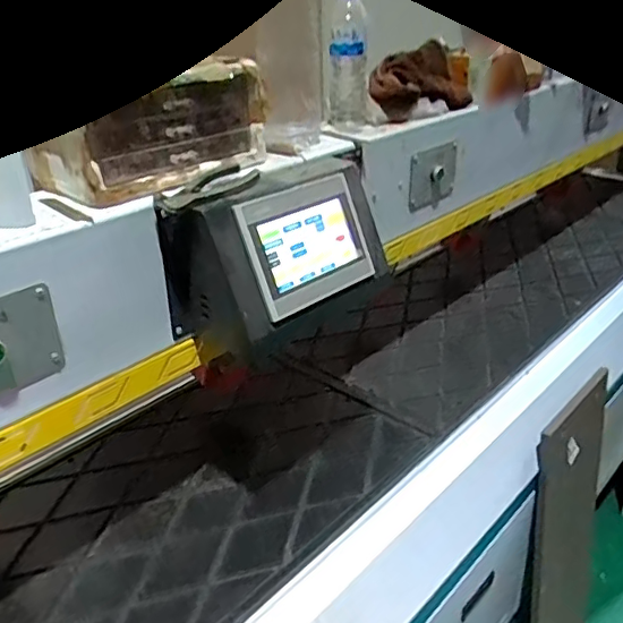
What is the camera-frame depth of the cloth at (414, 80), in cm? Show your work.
Edges: (368, 94), (448, 62)
Physical size parallel to the image plane ≈ 15.1 cm
Size in the image = sqrt((448 - 368)^2 + (94 - 62)^2) = 86 px
Focal length ≈ 640 px
Depth = focal length * physical size / size in the image = 640 * 15.1 / 86 = 112.4 cm
